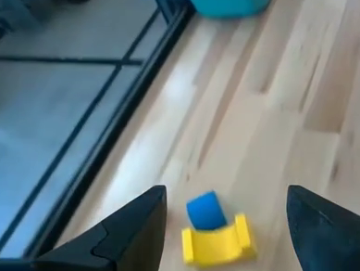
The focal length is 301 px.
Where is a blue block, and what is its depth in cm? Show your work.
Location: (205, 210)
Endpoints: (198, 196), (212, 230)
Size in pixels = √((212 - 198)² + (230 - 196)²) = 37 px
True size ≈ 3.5 cm
Distance = focal length · true size / size in pixels = 301 · 3.5 / 37 = 28.5 cm
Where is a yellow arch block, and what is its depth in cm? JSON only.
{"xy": [219, 243], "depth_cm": 27.4}
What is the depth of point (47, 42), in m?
2.824
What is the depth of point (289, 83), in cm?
36.1
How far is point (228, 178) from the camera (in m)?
0.321
